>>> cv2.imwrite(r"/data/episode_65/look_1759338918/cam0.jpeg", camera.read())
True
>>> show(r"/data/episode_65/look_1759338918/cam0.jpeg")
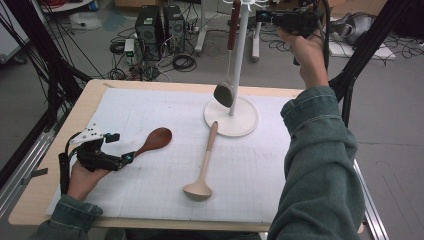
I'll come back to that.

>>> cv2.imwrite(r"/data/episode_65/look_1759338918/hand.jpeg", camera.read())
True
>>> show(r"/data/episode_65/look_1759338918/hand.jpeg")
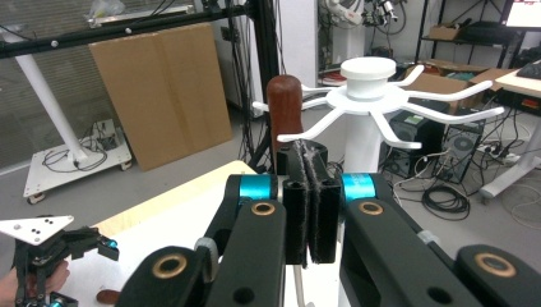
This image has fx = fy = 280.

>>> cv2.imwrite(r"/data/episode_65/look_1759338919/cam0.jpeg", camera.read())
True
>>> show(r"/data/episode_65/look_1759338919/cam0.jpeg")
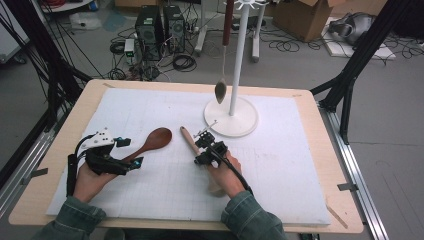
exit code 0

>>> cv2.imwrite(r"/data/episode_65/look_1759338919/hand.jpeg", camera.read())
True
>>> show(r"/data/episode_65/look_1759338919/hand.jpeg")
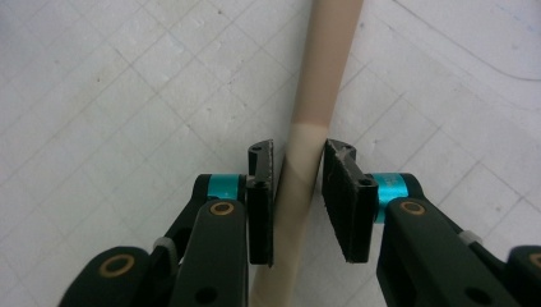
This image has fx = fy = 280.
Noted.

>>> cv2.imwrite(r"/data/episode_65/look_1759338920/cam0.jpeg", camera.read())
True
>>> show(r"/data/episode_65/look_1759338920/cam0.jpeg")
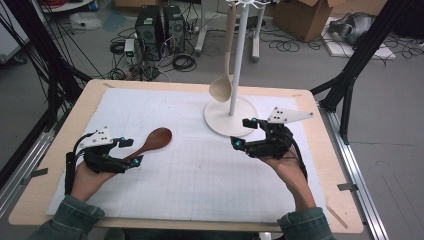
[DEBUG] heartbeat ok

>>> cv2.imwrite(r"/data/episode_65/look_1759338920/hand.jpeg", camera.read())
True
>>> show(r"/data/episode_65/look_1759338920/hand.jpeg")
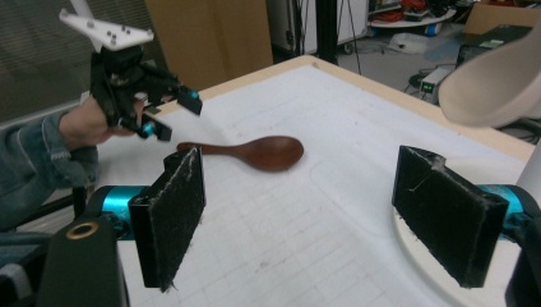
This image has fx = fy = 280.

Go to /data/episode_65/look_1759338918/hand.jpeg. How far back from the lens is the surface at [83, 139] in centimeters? Around 221 cm
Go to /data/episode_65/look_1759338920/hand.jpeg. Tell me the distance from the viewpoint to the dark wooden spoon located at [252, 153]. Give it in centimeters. Around 42 cm
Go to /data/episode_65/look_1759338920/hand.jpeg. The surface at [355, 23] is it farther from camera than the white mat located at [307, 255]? Yes
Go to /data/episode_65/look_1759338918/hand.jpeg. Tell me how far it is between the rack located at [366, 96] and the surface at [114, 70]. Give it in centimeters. Around 185 cm
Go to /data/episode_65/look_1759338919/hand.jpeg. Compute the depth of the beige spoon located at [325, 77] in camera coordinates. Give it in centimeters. Around 9 cm
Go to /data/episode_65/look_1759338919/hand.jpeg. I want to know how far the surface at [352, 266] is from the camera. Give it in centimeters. Around 11 cm
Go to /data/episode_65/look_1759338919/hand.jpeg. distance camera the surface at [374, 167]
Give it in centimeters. Around 11 cm
